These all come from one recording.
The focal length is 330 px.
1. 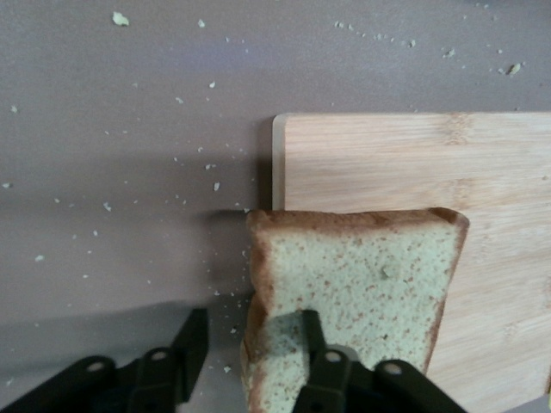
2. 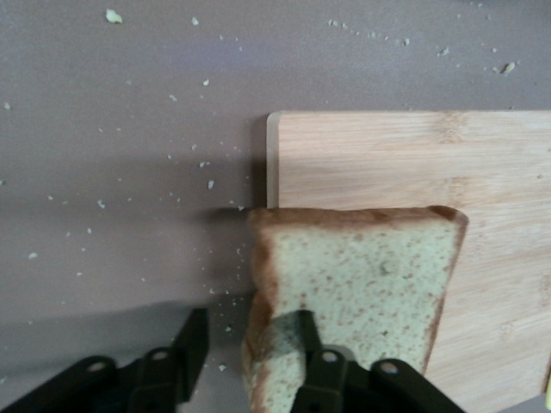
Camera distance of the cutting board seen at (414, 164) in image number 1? 0.172 meters
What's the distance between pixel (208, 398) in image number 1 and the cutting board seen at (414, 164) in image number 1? 0.171 meters
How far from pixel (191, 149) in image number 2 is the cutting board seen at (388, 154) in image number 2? 0.096 meters
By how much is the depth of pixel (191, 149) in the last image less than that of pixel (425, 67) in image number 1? 0.026 meters
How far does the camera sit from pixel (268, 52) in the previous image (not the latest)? 0.147 meters
